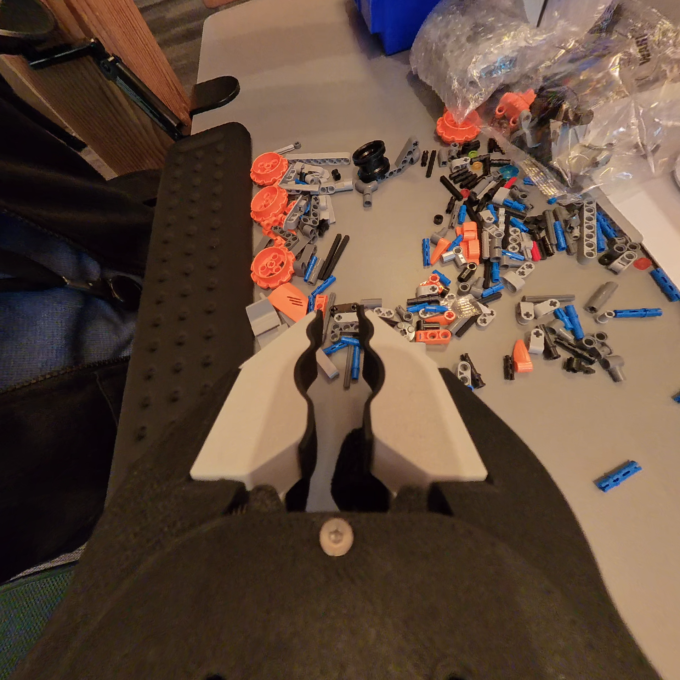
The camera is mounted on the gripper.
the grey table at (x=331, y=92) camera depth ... 34 centimetres
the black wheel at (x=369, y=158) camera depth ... 25 centimetres
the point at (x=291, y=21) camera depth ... 42 centimetres
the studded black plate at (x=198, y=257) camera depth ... 25 centimetres
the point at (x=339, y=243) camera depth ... 25 centimetres
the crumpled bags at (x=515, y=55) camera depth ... 23 centimetres
